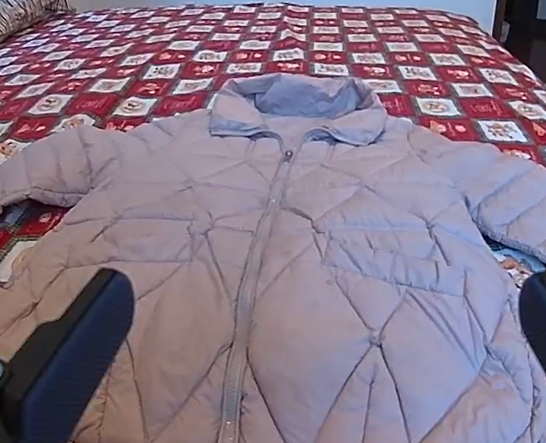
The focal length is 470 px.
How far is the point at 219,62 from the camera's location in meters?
1.029

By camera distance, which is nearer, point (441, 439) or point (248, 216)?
point (441, 439)

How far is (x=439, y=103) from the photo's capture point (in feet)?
2.624

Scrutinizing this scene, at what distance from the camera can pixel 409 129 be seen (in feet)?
2.209

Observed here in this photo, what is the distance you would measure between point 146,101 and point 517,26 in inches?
148.81

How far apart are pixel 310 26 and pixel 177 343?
117.1 cm

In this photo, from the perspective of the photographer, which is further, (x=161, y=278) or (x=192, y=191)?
(x=192, y=191)

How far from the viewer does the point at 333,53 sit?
3.501 ft

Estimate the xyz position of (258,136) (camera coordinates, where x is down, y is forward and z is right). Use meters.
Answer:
(-0.124, 0.672, -0.022)

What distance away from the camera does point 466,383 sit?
1.077ft

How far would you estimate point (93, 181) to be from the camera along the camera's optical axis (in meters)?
0.592

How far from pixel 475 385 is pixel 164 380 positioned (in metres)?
0.242

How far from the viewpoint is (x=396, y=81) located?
89.3cm

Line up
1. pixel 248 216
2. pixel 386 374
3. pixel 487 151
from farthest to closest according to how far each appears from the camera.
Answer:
pixel 487 151
pixel 248 216
pixel 386 374

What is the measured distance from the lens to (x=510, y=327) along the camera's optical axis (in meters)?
0.354

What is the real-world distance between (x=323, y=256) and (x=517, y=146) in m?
0.433

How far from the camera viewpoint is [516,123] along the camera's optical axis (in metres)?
0.723

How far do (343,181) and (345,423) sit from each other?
29.1cm

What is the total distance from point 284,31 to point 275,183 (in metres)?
0.810

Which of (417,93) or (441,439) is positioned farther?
(417,93)

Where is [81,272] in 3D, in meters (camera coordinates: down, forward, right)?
(0.056, 0.428, -0.187)

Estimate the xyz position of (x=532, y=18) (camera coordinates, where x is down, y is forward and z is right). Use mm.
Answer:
(-1769, 3399, 2331)

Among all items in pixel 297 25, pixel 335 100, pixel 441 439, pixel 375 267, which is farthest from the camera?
pixel 297 25
